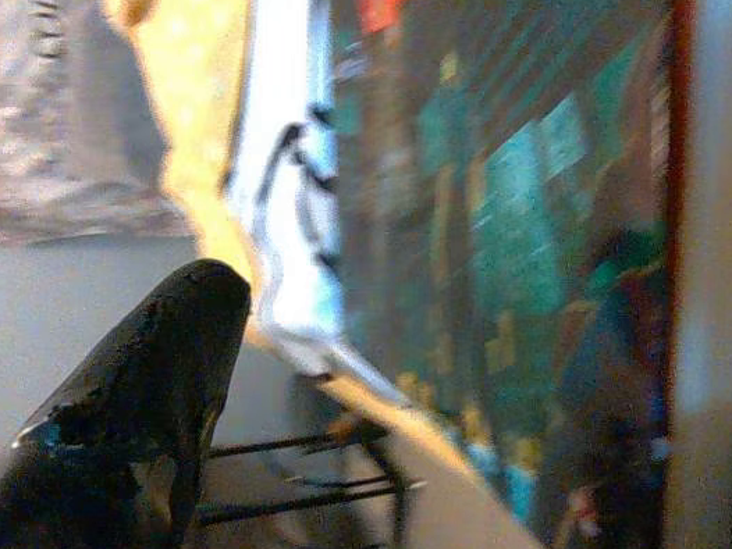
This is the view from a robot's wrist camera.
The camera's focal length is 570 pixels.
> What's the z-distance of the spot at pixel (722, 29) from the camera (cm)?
5.5cm
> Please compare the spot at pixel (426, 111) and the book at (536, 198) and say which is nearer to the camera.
the book at (536, 198)
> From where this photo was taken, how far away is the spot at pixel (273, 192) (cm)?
23.0cm
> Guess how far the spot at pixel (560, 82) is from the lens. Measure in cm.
7.4cm
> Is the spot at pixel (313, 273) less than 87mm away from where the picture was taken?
no
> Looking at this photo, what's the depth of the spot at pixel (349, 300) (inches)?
7.1in
